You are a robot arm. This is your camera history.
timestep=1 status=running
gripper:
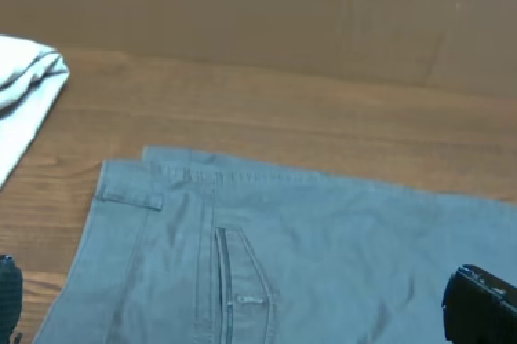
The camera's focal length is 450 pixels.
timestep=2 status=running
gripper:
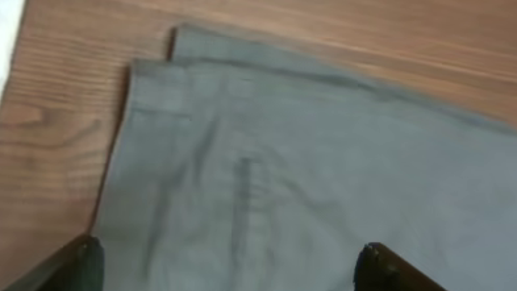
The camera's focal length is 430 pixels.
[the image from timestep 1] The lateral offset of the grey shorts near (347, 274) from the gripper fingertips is 7.9cm to the right.
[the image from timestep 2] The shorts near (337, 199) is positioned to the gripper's right.
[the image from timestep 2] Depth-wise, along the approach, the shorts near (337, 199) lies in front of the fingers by 20.4cm.
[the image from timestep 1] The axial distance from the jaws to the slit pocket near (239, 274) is 15.8cm.
